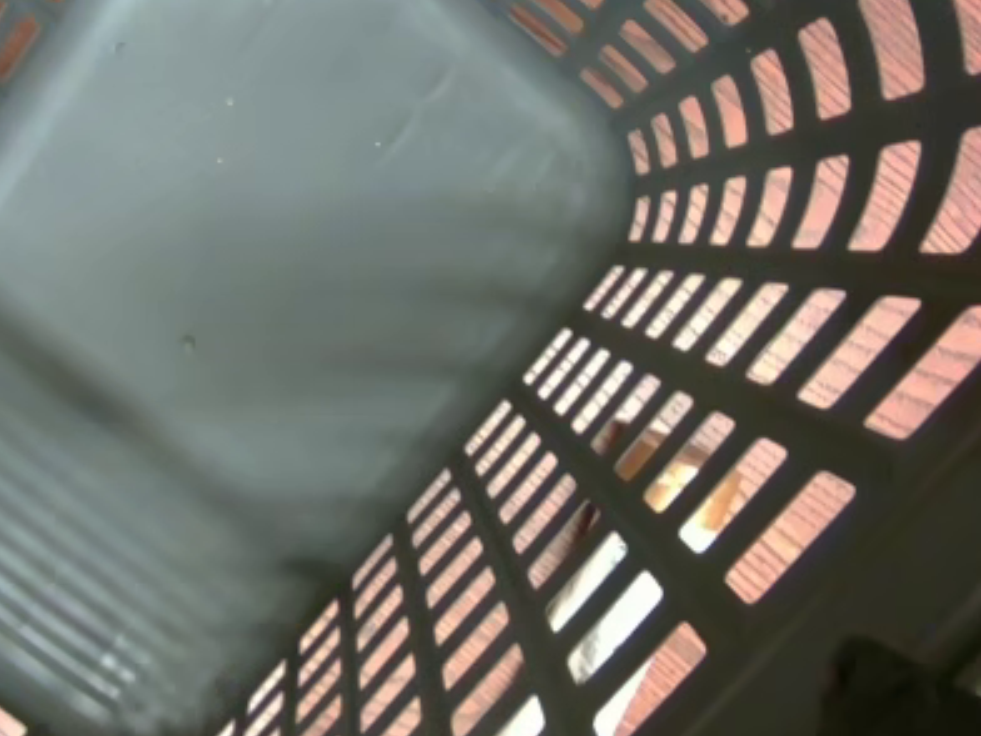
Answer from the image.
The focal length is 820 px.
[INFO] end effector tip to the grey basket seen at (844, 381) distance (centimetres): 11.7
